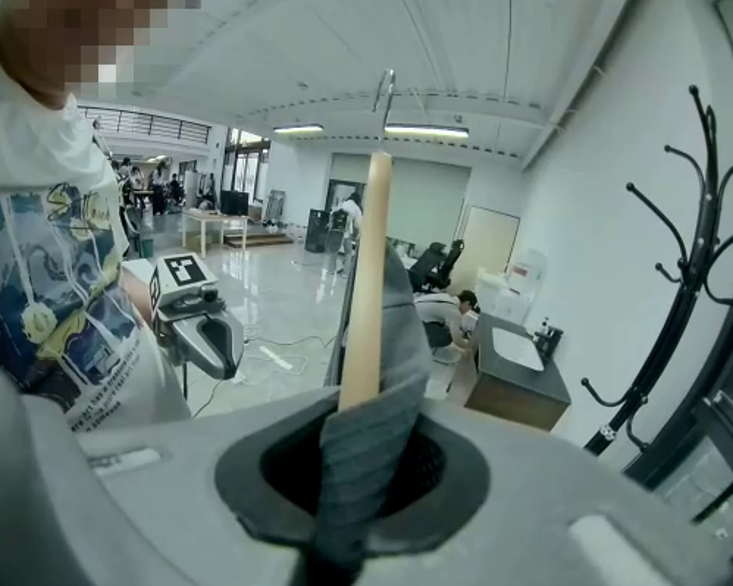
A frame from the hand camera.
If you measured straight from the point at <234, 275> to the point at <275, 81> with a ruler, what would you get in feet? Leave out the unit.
9.5
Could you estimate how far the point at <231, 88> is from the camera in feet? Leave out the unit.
7.5
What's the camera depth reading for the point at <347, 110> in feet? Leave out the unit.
8.8
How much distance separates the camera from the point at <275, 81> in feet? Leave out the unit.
7.0
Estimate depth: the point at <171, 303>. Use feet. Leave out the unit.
0.8
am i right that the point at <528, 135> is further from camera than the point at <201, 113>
no
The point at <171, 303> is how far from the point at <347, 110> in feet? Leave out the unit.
12.1
